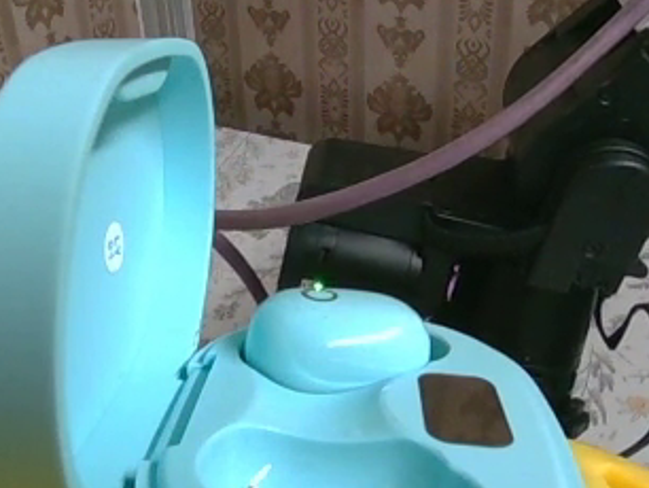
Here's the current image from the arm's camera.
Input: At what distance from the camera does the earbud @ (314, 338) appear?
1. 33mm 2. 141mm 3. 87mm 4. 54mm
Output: 3
